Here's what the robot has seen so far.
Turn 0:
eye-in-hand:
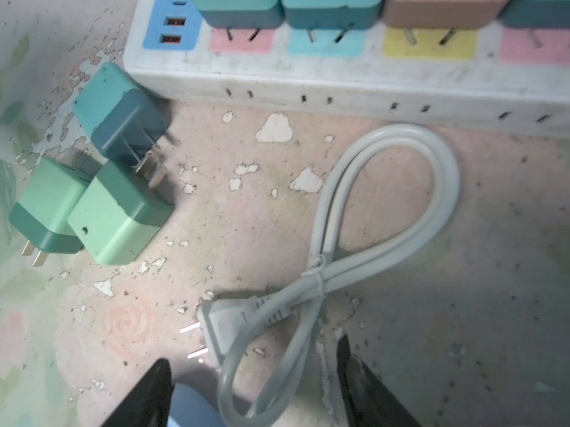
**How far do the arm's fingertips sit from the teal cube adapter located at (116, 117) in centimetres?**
14.5 centimetres

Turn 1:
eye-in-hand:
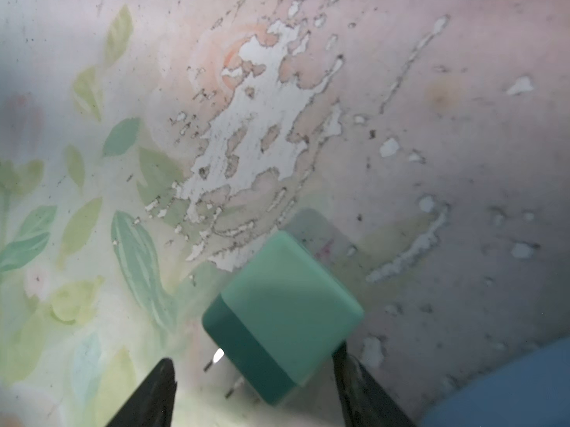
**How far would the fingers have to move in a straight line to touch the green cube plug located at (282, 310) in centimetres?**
2.4 centimetres

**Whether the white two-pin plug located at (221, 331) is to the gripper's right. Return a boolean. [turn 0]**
false

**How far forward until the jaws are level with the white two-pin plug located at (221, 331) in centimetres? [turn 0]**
3.2 centimetres

